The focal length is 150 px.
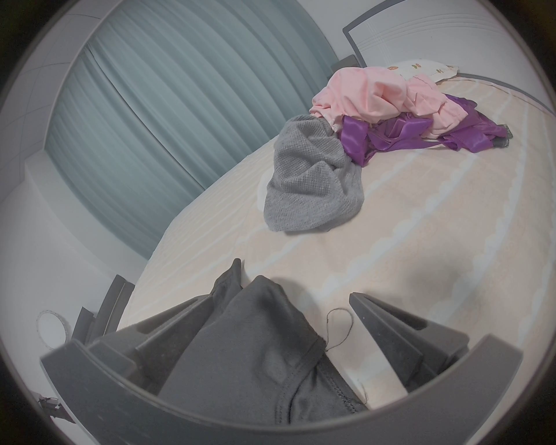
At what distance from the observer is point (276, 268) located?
7.14 inches

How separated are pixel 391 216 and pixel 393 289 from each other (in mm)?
78

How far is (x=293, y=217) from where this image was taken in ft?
0.60

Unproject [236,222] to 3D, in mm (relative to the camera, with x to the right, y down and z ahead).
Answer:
(-95, 2, 336)

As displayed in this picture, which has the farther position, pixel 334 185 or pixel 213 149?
pixel 213 149

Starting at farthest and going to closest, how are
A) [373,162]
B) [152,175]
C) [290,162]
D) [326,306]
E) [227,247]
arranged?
1. [152,175]
2. [227,247]
3. [373,162]
4. [290,162]
5. [326,306]

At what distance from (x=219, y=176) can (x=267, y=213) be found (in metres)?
1.29

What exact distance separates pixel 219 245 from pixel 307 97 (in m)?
1.43

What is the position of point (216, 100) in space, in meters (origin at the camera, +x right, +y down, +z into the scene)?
(-0.494, -0.973, 0.951)

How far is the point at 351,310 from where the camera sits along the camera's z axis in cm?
10.6

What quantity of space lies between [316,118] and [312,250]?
188 millimetres

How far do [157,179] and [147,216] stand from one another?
555 mm

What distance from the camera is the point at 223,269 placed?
0.24 m

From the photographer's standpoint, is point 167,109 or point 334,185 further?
point 167,109

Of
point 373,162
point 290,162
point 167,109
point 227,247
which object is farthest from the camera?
point 167,109

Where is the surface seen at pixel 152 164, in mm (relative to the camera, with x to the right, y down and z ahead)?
(-1241, -564, 1150)

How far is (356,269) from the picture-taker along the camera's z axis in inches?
4.97

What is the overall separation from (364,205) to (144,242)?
2.55 m

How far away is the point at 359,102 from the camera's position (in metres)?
0.17

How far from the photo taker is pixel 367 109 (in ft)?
0.56

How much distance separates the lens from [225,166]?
1274mm

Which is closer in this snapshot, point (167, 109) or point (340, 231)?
point (340, 231)

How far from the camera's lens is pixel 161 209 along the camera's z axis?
1442mm
